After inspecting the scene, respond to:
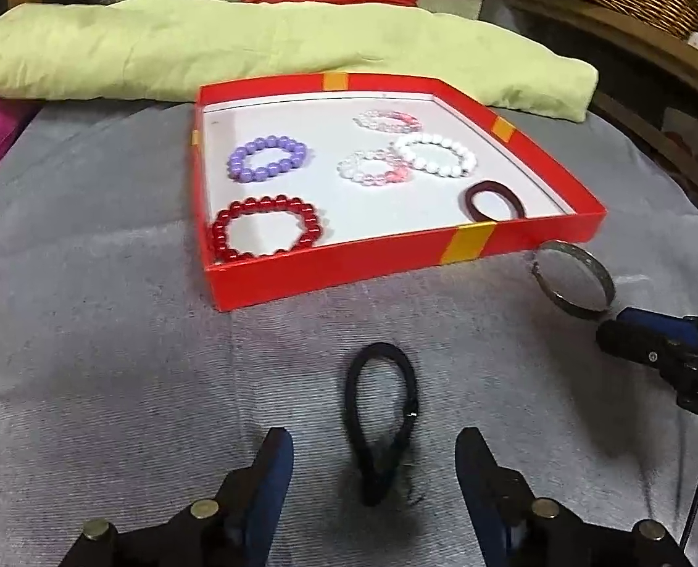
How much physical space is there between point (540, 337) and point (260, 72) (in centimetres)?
36.0

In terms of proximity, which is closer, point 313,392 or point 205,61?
point 313,392

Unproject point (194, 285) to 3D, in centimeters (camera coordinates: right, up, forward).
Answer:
(-8.0, 0.1, 18.6)

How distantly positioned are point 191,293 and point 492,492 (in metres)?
0.16

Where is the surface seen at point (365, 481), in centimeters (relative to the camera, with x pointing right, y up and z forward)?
(0.5, -7.4, 12.8)

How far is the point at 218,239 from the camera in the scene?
7.88 inches

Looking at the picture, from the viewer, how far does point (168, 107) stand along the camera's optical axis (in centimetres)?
34.5

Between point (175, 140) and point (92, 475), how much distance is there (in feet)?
0.91

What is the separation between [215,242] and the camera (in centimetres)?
19.8

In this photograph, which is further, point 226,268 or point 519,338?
point 519,338

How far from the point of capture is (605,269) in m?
0.23

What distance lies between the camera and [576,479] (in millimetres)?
129

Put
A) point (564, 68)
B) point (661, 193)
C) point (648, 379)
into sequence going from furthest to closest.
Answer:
point (564, 68) → point (661, 193) → point (648, 379)

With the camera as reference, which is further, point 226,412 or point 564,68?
point 564,68

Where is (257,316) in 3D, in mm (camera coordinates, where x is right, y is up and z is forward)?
(-44, -15, 176)

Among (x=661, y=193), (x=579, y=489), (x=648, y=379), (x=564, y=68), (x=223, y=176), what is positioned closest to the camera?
(x=579, y=489)

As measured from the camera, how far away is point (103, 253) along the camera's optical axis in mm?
198

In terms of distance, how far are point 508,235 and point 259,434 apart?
17.2 centimetres

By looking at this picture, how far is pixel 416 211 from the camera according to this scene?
236mm

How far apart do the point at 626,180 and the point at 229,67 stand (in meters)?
0.48

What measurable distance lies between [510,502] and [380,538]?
0.07 metres

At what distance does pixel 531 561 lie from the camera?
56mm

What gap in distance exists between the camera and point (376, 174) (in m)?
0.26
